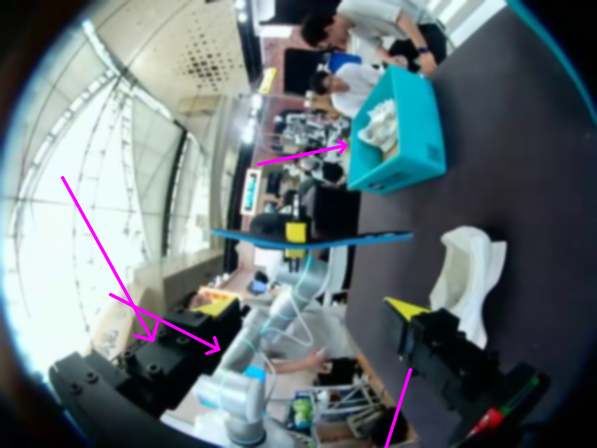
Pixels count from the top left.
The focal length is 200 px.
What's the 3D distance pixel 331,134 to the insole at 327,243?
Approx. 4.8 m
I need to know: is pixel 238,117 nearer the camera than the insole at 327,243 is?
No
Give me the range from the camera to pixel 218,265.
Approx. 7.1 m
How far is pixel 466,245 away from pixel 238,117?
Approx. 7.4 m
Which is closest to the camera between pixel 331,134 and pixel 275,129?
Pixel 331,134
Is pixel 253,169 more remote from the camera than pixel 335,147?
Yes
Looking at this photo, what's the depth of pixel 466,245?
Approx. 0.2 m
